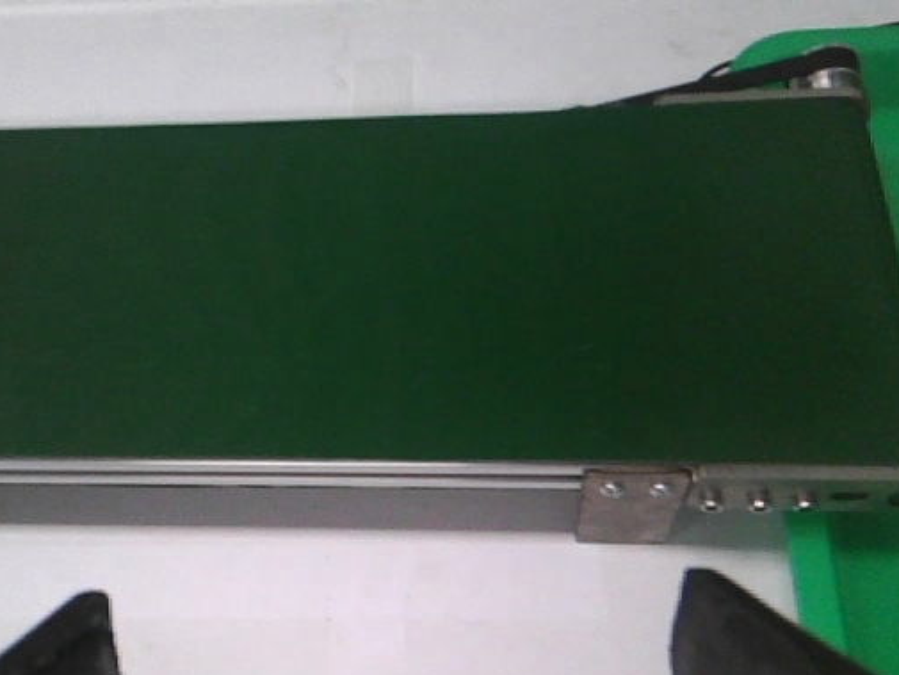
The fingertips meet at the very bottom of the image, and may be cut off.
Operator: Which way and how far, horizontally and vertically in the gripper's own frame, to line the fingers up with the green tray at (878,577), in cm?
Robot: right 17.4 cm, then down 9.7 cm
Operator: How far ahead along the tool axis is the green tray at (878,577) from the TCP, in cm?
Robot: around 17.4 cm
